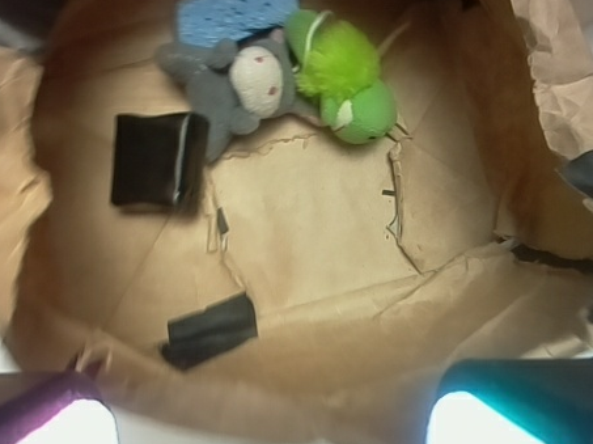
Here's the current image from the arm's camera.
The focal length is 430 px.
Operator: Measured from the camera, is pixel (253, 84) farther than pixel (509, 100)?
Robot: no
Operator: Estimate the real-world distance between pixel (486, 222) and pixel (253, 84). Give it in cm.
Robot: ~15.4 centimetres
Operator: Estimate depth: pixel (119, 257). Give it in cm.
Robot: ~22.9 centimetres
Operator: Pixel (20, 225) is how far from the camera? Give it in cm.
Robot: ~11.9 centimetres
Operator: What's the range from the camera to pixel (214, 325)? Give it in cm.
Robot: ~22.8 centimetres
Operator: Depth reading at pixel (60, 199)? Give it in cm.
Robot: ~22.7 centimetres
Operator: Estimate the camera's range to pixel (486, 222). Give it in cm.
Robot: ~25.6 centimetres
